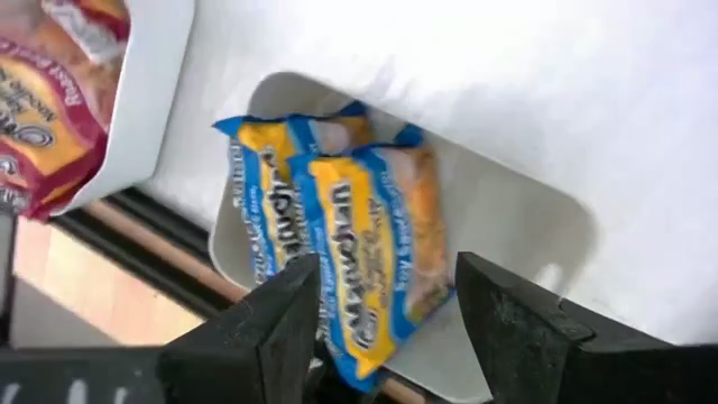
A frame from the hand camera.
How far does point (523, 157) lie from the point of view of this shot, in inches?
9.6 inches.
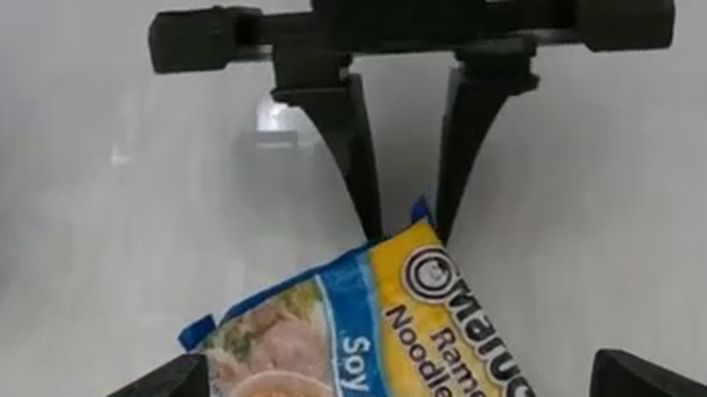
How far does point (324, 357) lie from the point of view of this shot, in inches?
9.2 inches.
